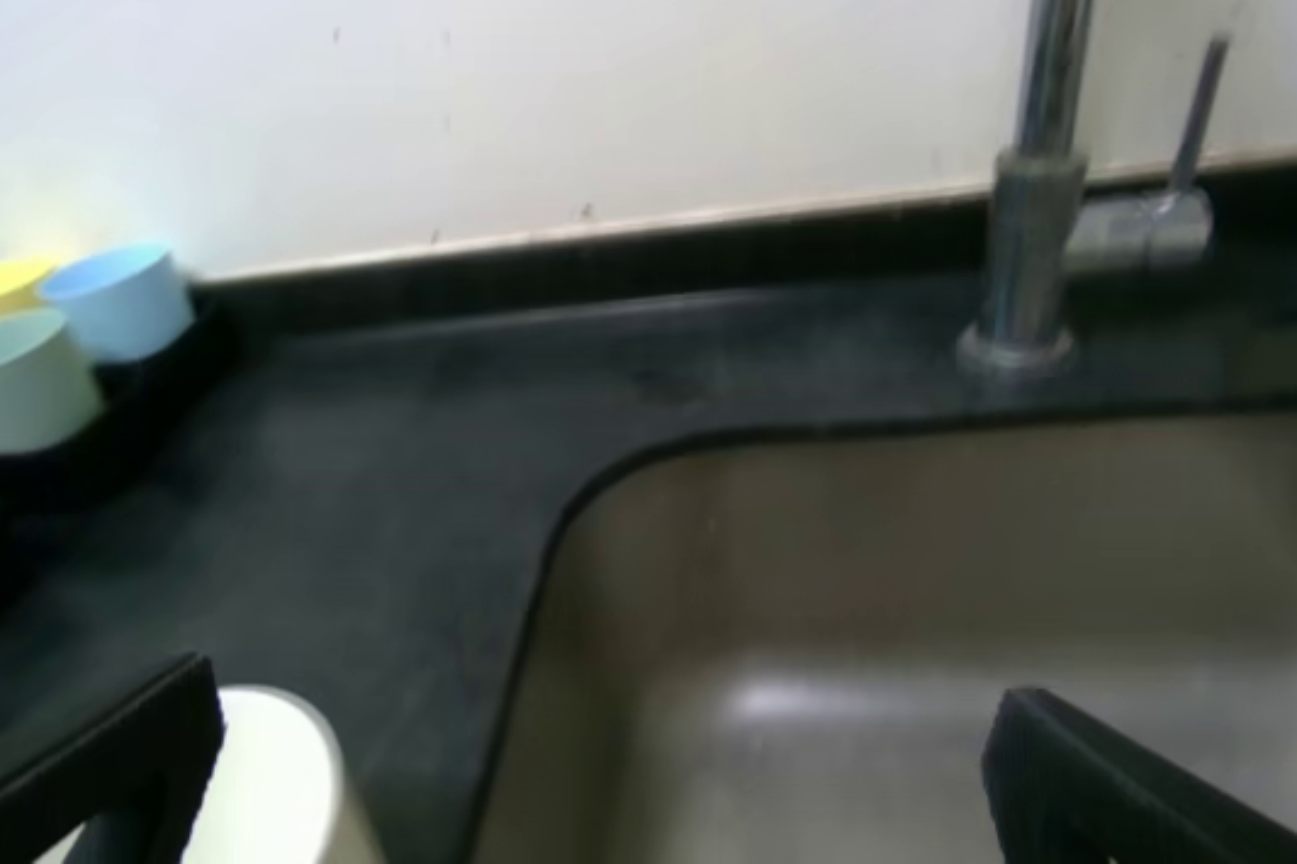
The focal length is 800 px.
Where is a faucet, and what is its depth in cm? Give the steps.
Location: (1132, 232)
Edge pixels: (997, 172), (1213, 218)
Apparent size = √((1213 - 997)² + (218 - 172)²) = 221 px
Real size ≈ 9.5 cm
Depth = focal length × real size / apparent size = 800 × 9.5 / 221 = 34.4 cm
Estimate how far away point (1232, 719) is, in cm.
37.6
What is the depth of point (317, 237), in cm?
51.3
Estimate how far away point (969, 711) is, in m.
0.404
